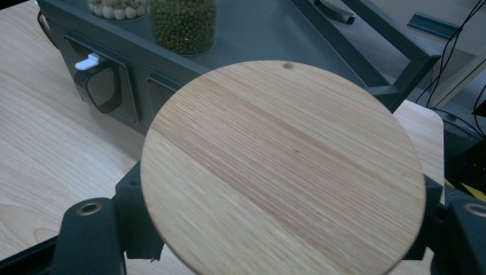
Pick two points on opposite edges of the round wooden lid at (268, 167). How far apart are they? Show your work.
Actual size ≈ 7.8 cm
Edge pixels: (141, 167), (420, 167)
Apparent size = 420 - 141 = 279 px
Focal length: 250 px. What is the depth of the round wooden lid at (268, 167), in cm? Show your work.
Distance from the camera = focal length · actual size / apparent size = 250 · 7.8 / 279 = 7.0 cm
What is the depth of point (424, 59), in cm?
18.7
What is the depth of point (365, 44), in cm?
177.6
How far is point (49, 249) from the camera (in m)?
0.064
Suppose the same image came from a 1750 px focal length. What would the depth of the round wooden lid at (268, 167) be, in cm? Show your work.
Distance from the camera = focal length · actual size / apparent size = 1750 · 7.8 / 279 = 48.9 cm
